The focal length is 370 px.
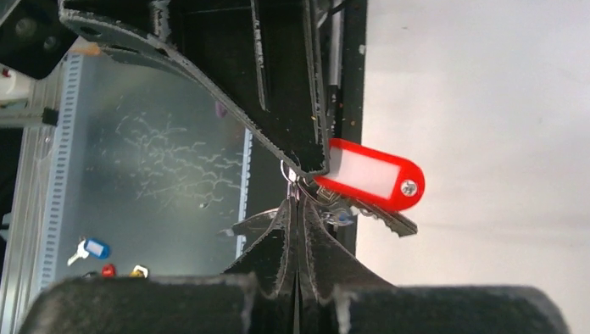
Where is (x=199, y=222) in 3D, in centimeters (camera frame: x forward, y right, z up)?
(53.0, -13.7, -8.0)

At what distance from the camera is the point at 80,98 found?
63.8 cm

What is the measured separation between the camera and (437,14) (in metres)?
0.457

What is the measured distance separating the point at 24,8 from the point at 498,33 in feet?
1.514

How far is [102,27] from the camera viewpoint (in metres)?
0.141

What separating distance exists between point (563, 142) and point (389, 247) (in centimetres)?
22.6

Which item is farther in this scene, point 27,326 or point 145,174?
point 145,174

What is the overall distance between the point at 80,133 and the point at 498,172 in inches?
25.24

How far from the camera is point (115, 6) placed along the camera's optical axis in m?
0.140

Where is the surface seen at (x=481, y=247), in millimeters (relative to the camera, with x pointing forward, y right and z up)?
(411, 213, -91)

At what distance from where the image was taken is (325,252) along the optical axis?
9.2 cm

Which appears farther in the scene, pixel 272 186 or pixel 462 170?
pixel 272 186

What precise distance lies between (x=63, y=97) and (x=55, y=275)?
30.8cm

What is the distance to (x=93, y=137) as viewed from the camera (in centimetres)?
61.7

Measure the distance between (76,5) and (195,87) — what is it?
16.92 inches

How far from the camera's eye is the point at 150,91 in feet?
1.927

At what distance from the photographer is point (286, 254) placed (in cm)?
9.0

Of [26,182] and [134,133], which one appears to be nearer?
[134,133]

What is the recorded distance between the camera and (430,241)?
430 millimetres

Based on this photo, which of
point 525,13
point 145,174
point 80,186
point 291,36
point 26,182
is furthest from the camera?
point 26,182

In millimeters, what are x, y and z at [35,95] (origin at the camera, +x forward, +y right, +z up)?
(678, -480, 132)

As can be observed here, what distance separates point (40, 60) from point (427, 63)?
0.408 m

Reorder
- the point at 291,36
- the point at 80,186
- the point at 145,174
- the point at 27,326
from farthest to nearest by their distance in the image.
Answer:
1. the point at 80,186
2. the point at 145,174
3. the point at 291,36
4. the point at 27,326
